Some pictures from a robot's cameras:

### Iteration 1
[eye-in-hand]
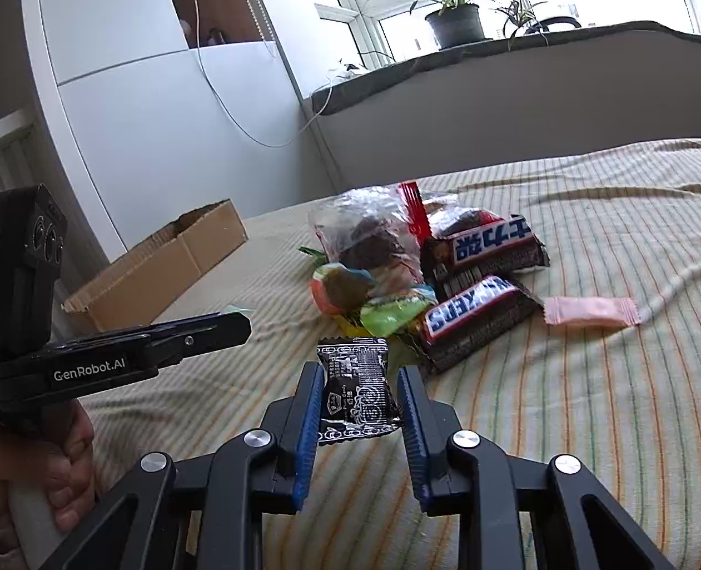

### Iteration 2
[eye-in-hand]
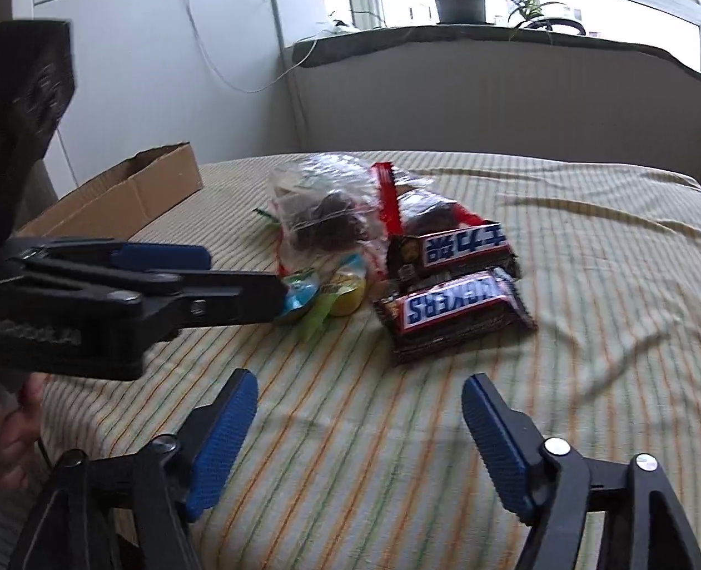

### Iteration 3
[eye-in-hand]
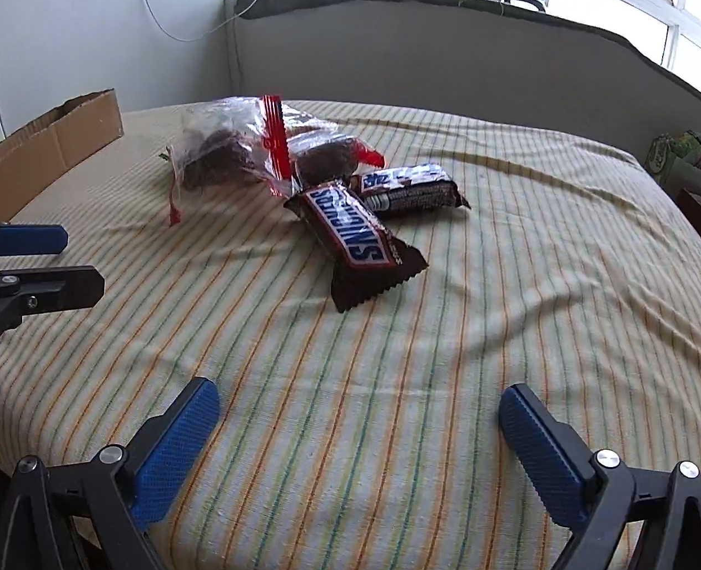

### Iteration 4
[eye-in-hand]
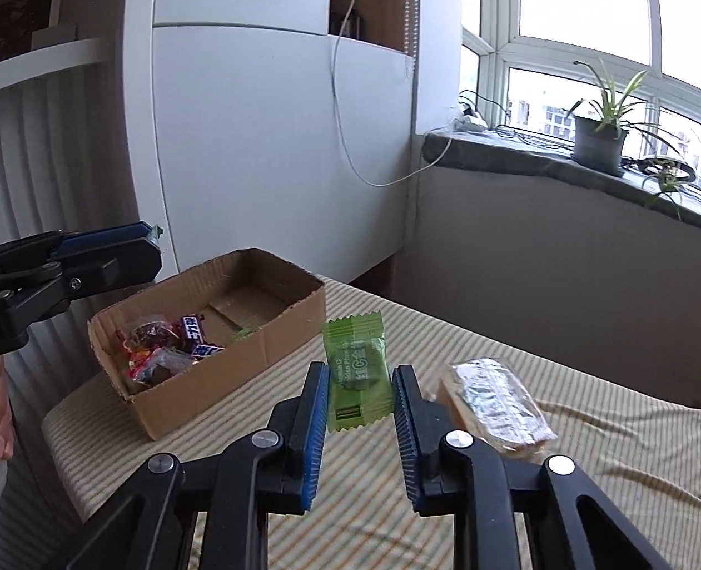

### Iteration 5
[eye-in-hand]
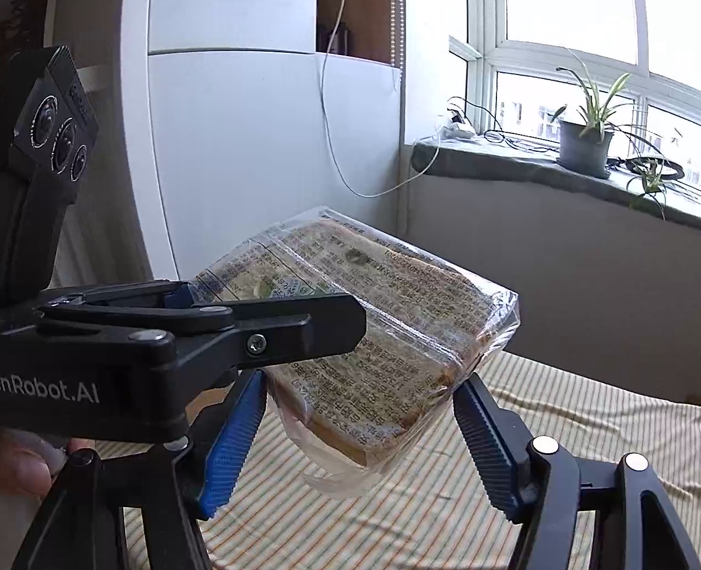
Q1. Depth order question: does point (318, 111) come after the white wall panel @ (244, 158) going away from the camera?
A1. Yes

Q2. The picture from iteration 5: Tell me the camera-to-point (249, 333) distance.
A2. In camera coordinates, point (249, 333) has a depth of 7.8 centimetres.

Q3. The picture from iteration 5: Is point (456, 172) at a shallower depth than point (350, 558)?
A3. No

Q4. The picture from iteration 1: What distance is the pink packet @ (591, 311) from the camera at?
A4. Measured from the camera, the pink packet @ (591, 311) is 13.0 centimetres away.

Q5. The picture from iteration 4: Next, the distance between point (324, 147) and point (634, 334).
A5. The distance from point (324, 147) to point (634, 334) is 78.5 centimetres.

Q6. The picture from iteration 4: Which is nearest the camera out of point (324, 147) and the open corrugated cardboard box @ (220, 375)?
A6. Between the open corrugated cardboard box @ (220, 375) and point (324, 147), the nearer to the camera turns out to be the open corrugated cardboard box @ (220, 375).

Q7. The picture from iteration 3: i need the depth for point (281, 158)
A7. From the lens, point (281, 158) is about 17.0 centimetres away.

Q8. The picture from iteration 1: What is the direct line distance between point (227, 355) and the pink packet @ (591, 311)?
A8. Taking depth into account, point (227, 355) and the pink packet @ (591, 311) are 21.6 centimetres apart.

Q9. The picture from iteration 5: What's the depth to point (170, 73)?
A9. The depth of point (170, 73) is 32.1 centimetres.

